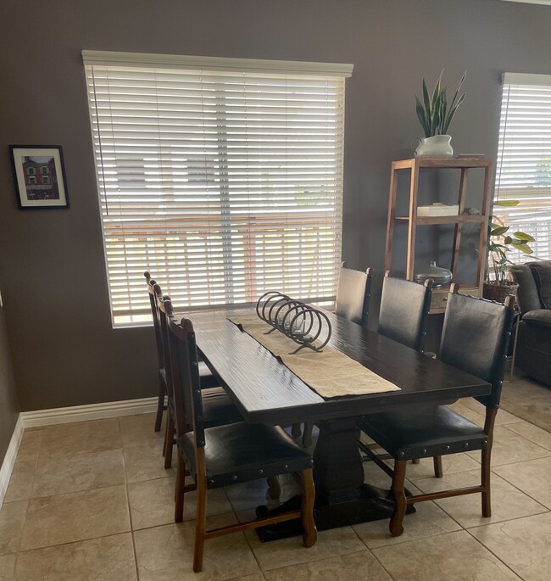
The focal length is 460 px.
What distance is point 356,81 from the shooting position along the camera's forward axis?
3158 millimetres

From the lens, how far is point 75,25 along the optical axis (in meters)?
2.65

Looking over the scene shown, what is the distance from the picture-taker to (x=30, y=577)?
1.74m

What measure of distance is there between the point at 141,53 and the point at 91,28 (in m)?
0.29

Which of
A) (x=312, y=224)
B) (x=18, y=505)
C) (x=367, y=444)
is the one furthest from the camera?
(x=312, y=224)

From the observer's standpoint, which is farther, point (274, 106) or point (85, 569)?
point (274, 106)

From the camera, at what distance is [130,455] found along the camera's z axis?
102 inches

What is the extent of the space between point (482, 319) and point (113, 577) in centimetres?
176

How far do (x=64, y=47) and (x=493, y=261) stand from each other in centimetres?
330

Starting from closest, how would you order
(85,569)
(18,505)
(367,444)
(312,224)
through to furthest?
(85,569) → (18,505) → (367,444) → (312,224)

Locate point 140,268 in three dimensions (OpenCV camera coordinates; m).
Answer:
(-0.89, -0.14, 3.04)

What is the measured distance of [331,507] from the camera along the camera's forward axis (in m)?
1.94

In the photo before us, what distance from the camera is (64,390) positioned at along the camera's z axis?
298 centimetres

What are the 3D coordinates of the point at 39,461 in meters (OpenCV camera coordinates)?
(-1.29, 0.94, 2.53)

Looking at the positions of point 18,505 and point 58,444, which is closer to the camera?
point 18,505

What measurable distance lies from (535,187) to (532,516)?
2766mm

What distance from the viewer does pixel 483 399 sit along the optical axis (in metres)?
1.95

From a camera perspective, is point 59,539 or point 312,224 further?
point 312,224

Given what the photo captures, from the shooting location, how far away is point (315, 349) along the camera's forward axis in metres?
2.01

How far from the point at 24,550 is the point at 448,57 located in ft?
12.5

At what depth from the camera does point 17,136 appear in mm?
2666

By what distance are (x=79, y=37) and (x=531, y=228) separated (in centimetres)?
363

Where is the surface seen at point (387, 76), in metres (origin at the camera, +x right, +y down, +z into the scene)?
(0.78, -1.48, 3.21)
